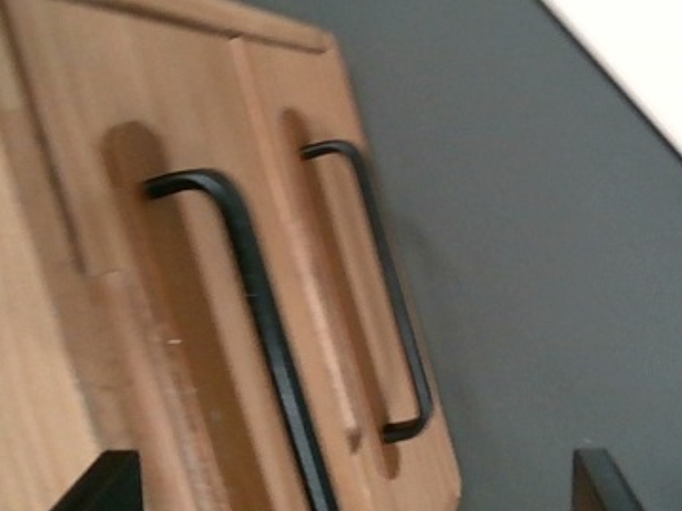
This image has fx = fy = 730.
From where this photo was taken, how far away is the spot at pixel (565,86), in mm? 467 millimetres
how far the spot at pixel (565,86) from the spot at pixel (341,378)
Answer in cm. 24.6 centimetres
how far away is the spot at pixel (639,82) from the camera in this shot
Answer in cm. 44.9 centimetres
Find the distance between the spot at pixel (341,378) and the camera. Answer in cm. 37.2 centimetres
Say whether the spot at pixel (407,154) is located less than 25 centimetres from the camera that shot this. No
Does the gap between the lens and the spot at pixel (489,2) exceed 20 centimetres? Yes
